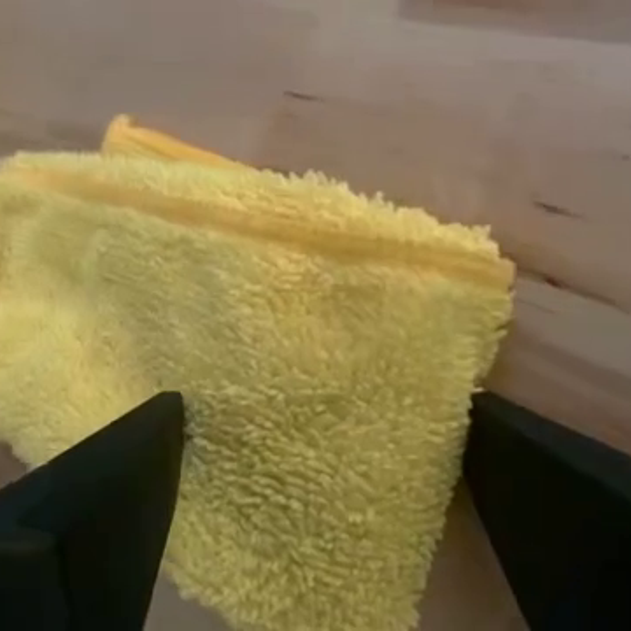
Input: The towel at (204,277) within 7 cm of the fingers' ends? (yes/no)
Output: yes
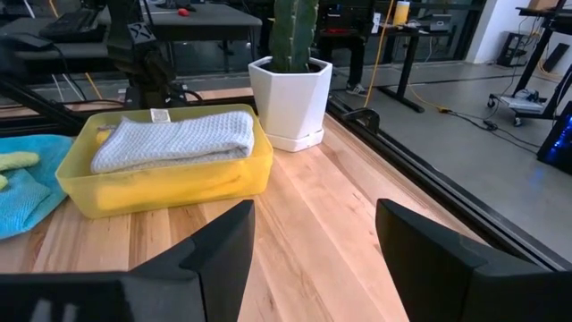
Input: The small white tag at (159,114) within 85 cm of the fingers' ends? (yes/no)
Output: yes
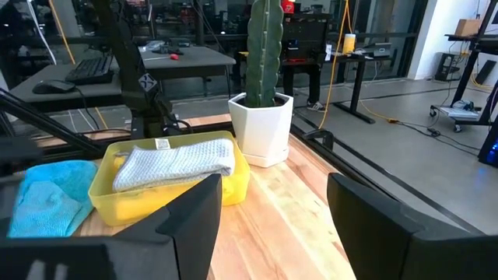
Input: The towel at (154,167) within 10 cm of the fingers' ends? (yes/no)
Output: no
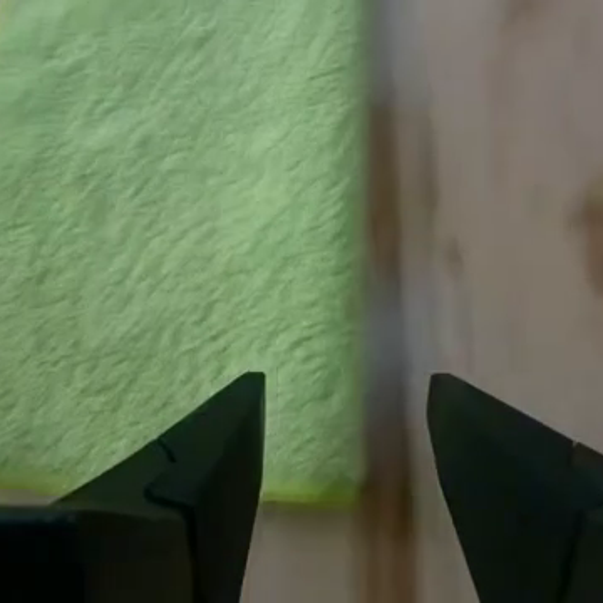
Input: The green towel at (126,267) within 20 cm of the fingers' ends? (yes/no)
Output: yes
